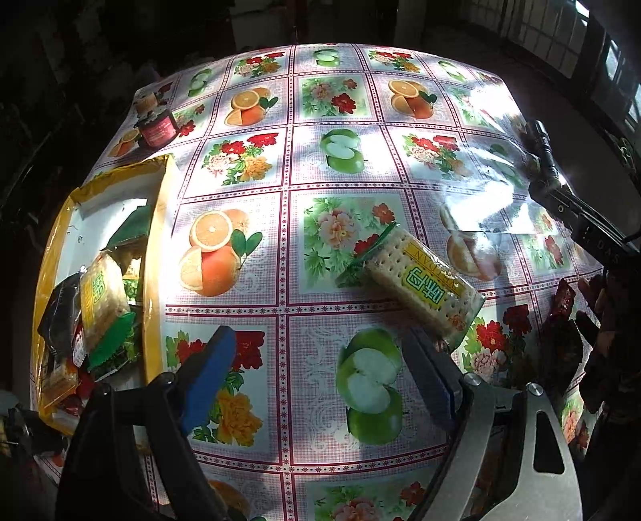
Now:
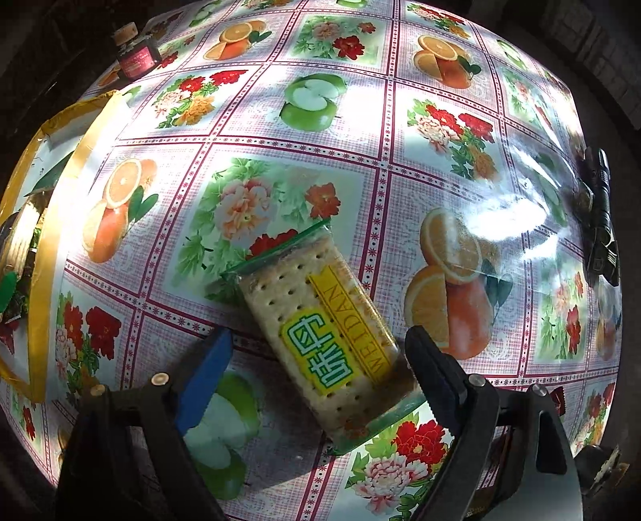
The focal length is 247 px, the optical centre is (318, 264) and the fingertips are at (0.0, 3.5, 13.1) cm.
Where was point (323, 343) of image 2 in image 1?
[425, 281]
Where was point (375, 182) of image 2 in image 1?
[406, 197]
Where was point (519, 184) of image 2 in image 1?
[484, 172]
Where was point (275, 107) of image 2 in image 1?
[321, 159]
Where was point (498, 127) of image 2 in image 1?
[459, 138]
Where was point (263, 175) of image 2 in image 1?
[340, 206]
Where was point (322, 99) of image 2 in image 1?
[349, 149]
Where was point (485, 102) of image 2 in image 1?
[446, 122]
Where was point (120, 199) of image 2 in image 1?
[217, 242]
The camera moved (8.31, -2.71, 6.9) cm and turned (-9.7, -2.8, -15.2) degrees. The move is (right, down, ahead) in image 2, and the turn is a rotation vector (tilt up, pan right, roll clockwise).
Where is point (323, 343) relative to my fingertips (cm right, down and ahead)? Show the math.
Match in image 1: (425, 281)
Lens distortion: too large to triangulate
Estimated depth ~ 9.8 cm
Right of the camera = (x - centre x) * depth / focal length = (323 - 318) * 9.8 / 247 = 0.2 cm
Down from the camera = (y - centre y) * depth / focal length = (343 - 264) * 9.8 / 247 = 3.1 cm
From the fingertips = (right, down, depth) - fingertips = (0.2, 3.1, 9.8) - (0.0, 3.5, 13.1) = (0.2, -0.4, -3.3) cm
Would the fingertips close on that exact spot? maybe
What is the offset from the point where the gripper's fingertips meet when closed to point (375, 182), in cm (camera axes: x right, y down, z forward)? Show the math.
Match in image 1: (406, 197)
Lens distortion: too large to triangulate
Estimated depth ~ 14.2 cm
Right of the camera ~ 3.5 cm
Down from the camera ~ -5.0 cm
From the fingertips = (right, down, depth) - fingertips = (3.5, -5.0, 14.2) - (0.0, 3.5, 13.1) = (3.5, -8.5, 1.1) cm
Would the fingertips close on that exact spot? no
